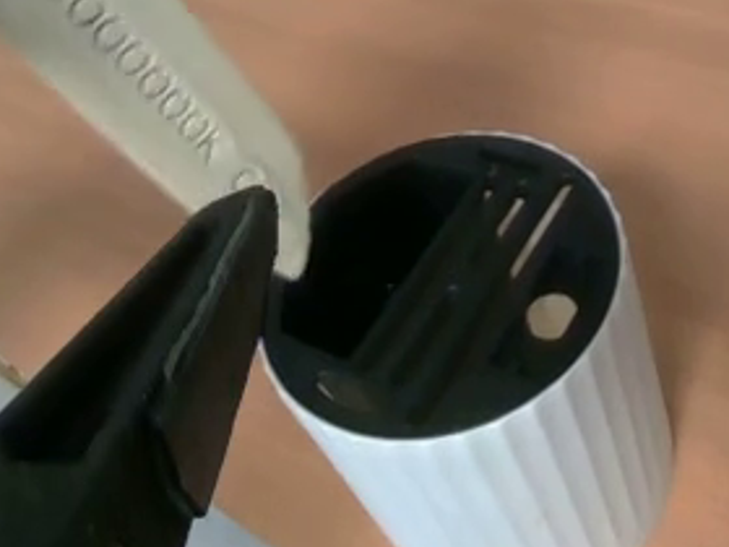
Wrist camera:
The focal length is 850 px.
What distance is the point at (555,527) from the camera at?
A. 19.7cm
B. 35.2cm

B

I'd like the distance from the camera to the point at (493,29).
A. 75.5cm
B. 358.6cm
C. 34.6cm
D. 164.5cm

A

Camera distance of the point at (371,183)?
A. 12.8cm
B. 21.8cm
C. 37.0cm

C

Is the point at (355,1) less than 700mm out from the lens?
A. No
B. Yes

A

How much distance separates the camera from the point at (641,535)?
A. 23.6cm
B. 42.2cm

B

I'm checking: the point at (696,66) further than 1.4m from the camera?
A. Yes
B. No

B

